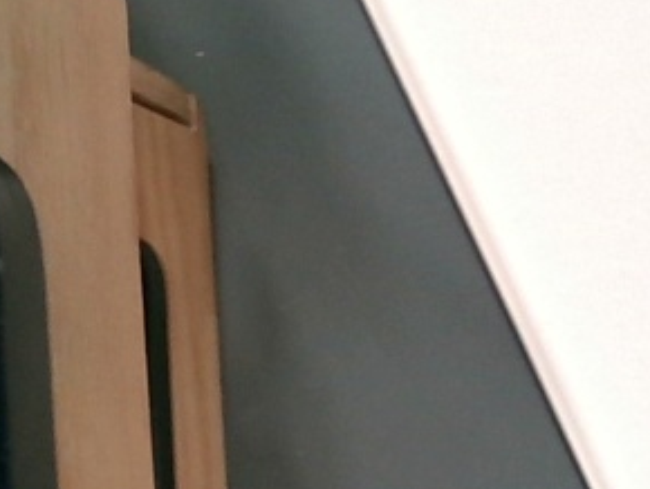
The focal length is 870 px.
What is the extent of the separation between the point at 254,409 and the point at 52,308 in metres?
0.21

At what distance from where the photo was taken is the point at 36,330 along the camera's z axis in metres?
0.14

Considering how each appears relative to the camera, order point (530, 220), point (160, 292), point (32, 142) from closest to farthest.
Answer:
point (32, 142), point (160, 292), point (530, 220)

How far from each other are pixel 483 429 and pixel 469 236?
0.283 feet

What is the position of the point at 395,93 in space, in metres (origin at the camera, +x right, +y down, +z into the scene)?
(0.032, -0.069, 0.401)

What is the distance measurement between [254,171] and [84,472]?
0.23 meters

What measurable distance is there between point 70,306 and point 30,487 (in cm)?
9.4

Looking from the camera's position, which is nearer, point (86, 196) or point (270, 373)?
point (86, 196)

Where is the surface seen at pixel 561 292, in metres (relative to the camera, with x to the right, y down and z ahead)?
(0.102, 0.021, 0.372)

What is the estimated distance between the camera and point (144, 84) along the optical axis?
37.4 cm

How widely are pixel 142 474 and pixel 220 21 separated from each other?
10.09 inches

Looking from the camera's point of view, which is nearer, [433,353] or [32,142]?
[32,142]

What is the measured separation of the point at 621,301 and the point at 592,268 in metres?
0.02

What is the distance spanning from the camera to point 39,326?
138 mm

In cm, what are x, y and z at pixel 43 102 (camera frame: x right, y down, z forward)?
(-7.0, -3.5, 22.0)

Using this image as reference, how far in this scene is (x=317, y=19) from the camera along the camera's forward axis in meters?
0.41

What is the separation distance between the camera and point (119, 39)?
0.26 meters

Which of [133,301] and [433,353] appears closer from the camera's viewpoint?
[133,301]

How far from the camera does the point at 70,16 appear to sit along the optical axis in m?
0.24

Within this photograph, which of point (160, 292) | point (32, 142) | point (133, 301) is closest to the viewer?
point (32, 142)

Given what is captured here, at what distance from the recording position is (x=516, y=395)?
14.80 inches

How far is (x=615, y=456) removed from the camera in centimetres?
36.1

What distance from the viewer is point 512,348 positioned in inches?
14.89
